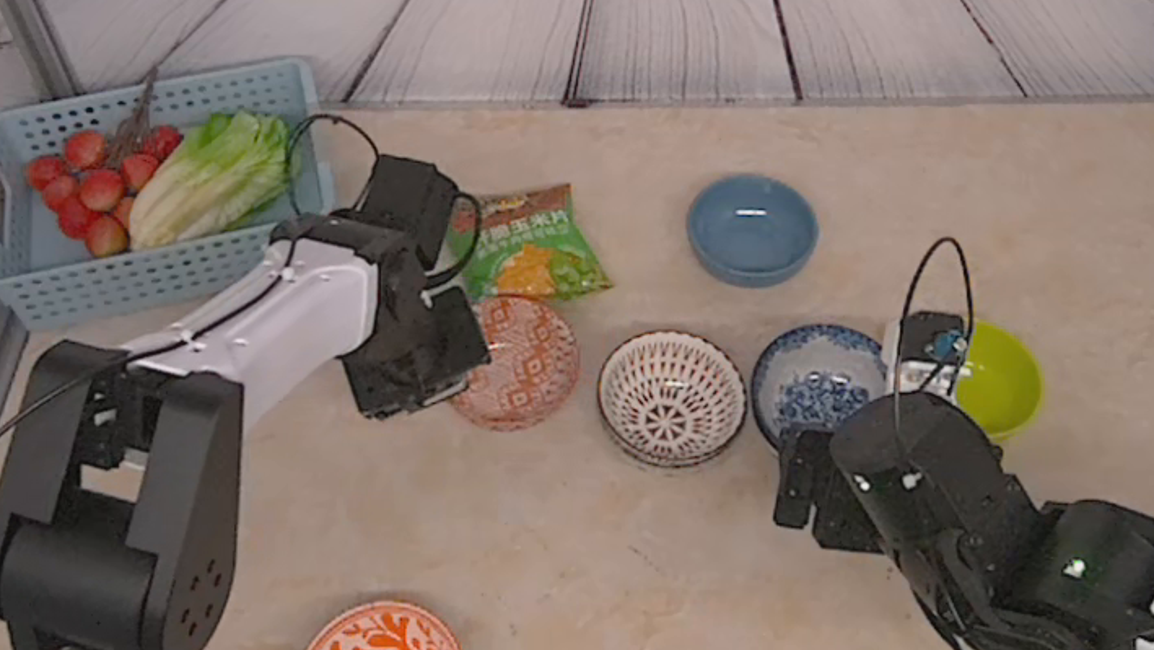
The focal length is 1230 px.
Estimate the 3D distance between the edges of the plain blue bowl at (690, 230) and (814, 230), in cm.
11.0
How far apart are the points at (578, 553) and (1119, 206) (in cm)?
61.8
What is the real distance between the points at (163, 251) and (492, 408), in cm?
31.2
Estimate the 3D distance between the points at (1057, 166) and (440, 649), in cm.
74.0
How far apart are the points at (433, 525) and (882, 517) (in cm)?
44.3
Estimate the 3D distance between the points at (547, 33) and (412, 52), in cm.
13.8
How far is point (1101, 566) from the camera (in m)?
0.567
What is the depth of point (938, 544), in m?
0.610
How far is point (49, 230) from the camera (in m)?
1.131
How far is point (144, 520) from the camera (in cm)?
51.6
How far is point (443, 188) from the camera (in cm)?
84.0
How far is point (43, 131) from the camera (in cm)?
115.0
